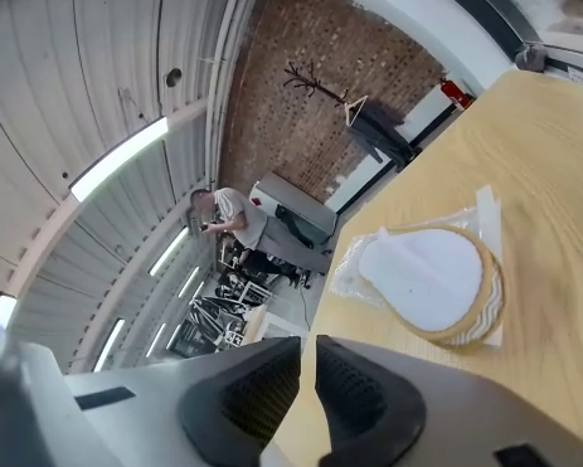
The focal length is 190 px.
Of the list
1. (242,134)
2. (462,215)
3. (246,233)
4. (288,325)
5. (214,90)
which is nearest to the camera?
(462,215)

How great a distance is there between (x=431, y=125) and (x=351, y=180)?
141.3 cm

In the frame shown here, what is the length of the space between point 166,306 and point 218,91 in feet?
18.56

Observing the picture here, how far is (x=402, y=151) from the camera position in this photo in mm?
1991

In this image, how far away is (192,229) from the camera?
4.84 metres

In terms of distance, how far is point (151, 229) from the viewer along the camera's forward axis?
3.32m

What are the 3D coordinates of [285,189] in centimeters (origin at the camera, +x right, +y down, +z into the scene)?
(-11.6, -77.8, 333.0)

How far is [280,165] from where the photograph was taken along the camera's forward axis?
330.0 centimetres

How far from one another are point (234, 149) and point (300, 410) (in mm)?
3806

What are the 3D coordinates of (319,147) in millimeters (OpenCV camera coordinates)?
(405, -1305, 2750)

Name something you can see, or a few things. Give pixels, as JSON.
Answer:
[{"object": "clear plastic bag", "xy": [487, 215]}, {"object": "tan sole", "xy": [432, 278]}]

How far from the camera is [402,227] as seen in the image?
31.1 cm

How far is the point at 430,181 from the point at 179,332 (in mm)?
6677

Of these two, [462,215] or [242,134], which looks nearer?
[462,215]

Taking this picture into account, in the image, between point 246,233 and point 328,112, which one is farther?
point 328,112

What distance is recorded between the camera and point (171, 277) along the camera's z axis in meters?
4.79

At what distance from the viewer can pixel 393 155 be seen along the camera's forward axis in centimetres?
203.2

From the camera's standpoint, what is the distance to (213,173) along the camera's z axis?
3717 millimetres
